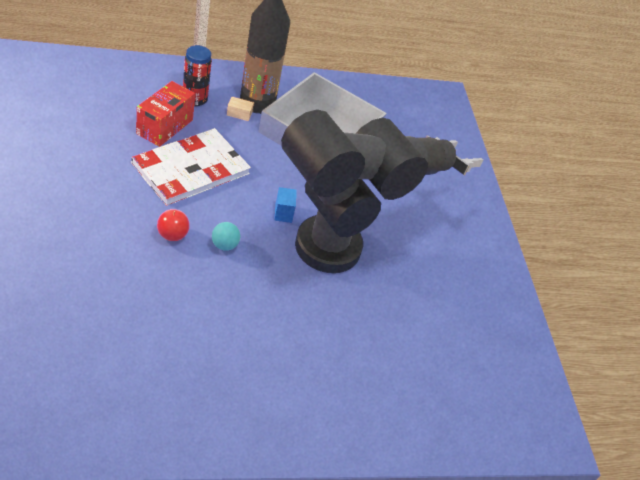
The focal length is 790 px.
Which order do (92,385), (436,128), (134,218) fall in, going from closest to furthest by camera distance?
(92,385) → (134,218) → (436,128)

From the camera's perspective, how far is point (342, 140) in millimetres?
1344

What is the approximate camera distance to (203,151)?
1735mm

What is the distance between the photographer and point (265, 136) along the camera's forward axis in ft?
6.024

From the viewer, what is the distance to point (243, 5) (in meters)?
3.853

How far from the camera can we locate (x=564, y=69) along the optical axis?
13.151ft

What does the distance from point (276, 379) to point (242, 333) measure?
0.113m

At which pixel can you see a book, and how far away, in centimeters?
(190, 166), 169.7 centimeters

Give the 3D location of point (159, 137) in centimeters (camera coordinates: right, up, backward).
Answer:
(-35.0, 22.4, -172.5)

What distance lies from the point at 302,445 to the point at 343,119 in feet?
2.886

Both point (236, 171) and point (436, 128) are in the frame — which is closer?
point (236, 171)

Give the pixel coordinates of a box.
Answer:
[165,113]

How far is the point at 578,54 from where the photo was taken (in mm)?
4132

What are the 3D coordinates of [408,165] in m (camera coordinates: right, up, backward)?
(0.159, 0.134, -1.420)

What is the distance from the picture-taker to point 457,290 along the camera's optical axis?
162.7cm

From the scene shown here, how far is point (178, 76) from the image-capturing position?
6.312ft

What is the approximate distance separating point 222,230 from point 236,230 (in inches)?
1.13

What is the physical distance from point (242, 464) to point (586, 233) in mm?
2303
